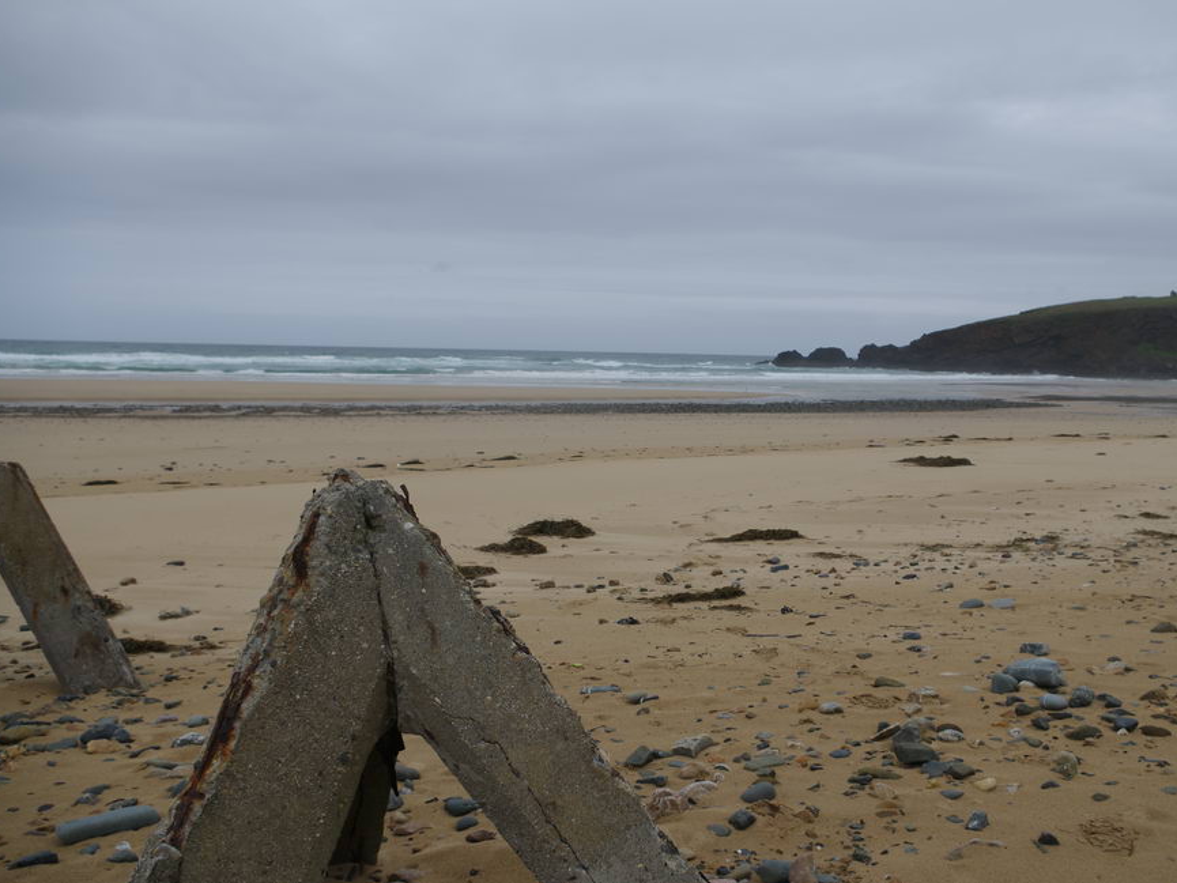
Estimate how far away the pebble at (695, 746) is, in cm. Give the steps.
Endpoints: (671, 751), (714, 742)
True span ≈ 20.0 cm
Span in the image = √((714 − 671)² + (751 − 742)²) = 44 px
Focal length ≈ 950 px
Depth = focal length × true span ÷ span in the image = 950 × 20.0 ÷ 44 = 431.8 cm
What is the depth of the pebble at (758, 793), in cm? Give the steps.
Endpoints: (740, 795), (776, 790)
True span ≈ 14.3 cm
Span in the image = √((776 − 740)² + (795 − 790)²) = 36 px
Depth = focal length × true span ÷ span in the image = 950 × 14.3 ÷ 36 = 377.4 cm
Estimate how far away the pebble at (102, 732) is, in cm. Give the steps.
Endpoints: (78, 738), (132, 737)
True span ≈ 25.9 cm
Span in the image = √((132 − 78)² + (738 − 737)²) = 54 px
Depth = focal length × true span ÷ span in the image = 950 × 25.9 ÷ 54 = 455.6 cm
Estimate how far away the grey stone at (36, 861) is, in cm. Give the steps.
Endpoints: (8, 866), (59, 859)
True span ≈ 18.0 cm
Span in the image = √((59 − 8)² + (866 − 859)²) = 51 px
Depth = focal length × true span ÷ span in the image = 950 × 18.0 ÷ 51 = 335.3 cm
